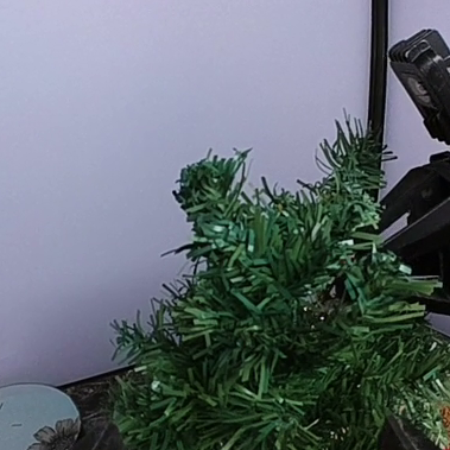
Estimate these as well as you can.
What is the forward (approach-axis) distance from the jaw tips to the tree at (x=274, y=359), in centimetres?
5.5 cm

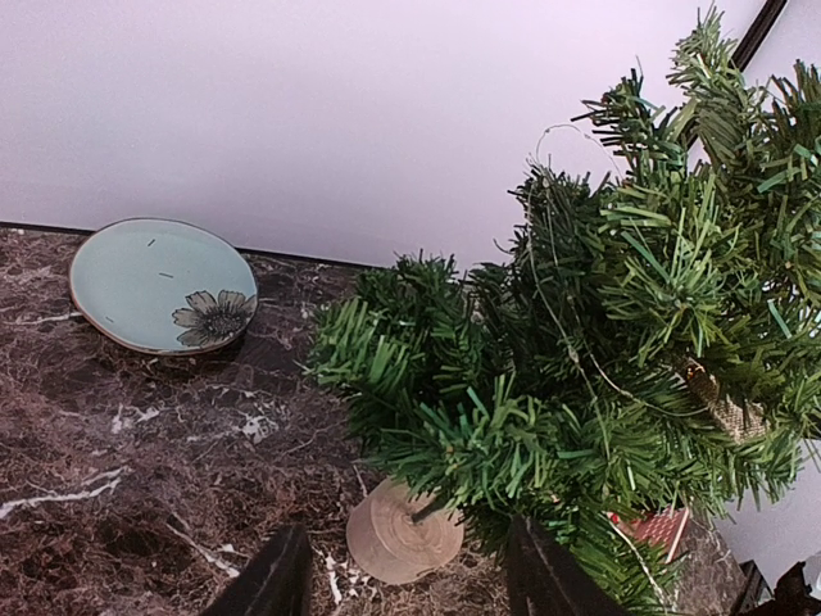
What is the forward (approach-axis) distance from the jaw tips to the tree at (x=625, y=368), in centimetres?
6.3 cm

